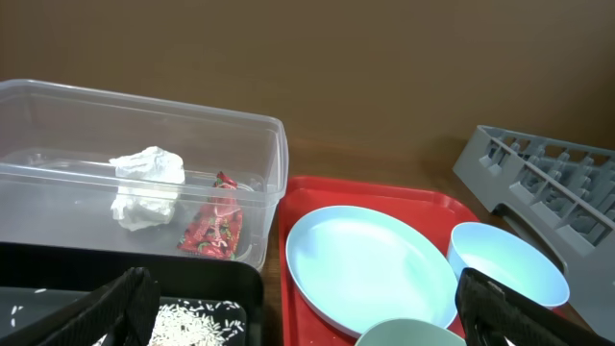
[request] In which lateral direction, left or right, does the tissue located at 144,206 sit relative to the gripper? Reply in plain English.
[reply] The tissue located at 144,206 is positioned to the gripper's left.
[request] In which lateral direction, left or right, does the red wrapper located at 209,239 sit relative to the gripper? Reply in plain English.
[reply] The red wrapper located at 209,239 is positioned to the gripper's left.
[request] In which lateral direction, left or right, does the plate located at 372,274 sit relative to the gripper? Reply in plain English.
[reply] The plate located at 372,274 is positioned to the gripper's right.
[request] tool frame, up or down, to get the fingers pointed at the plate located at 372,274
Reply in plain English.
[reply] To aim directly at the plate located at 372,274, the end effector must shift, in its own frame, down.
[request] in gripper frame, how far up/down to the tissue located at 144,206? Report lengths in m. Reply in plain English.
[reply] For the arm to point straight at the tissue located at 144,206, its up/down shift in the gripper frame is 0.097 metres down.
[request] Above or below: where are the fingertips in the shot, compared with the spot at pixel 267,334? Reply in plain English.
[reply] In the shot, the fingertips are above the spot at pixel 267,334.
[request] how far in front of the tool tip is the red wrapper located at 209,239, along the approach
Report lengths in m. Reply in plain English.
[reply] The remaining forward travel before the fingers are even with the red wrapper located at 209,239 is 0.186 metres.
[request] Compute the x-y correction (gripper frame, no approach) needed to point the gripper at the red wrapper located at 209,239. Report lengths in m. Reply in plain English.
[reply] The sideways and vertical offset from the gripper's axis to the red wrapper located at 209,239 is 0.101 metres left and 0.129 metres down.
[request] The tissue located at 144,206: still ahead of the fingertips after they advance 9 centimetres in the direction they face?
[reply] Yes.
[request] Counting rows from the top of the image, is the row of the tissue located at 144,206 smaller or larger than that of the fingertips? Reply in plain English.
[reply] The row number is smaller for the tissue located at 144,206.
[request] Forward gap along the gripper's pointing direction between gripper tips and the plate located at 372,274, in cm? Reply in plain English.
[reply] Along the tool axis, the plate located at 372,274 sits beyond the tool tip by 18.7 centimetres.
